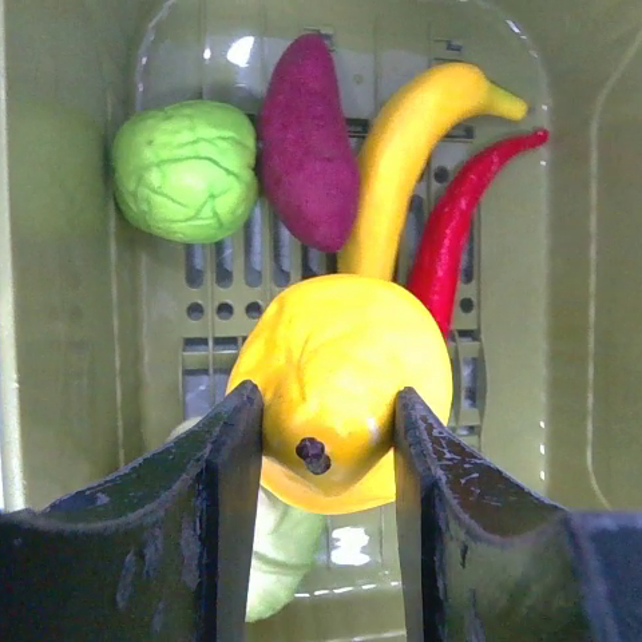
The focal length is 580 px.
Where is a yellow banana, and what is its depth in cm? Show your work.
Pixel: (450, 94)
Edge pixels: (342, 247), (483, 74)
Apparent size = √((483 − 342)² + (247 − 74)²) = 223 px
True size ≈ 12.2 cm
Depth = focal length × true size / apparent size = 580 × 12.2 / 223 = 31.7 cm
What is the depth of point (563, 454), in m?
0.350
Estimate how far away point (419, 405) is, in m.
0.122
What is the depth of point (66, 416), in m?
0.205
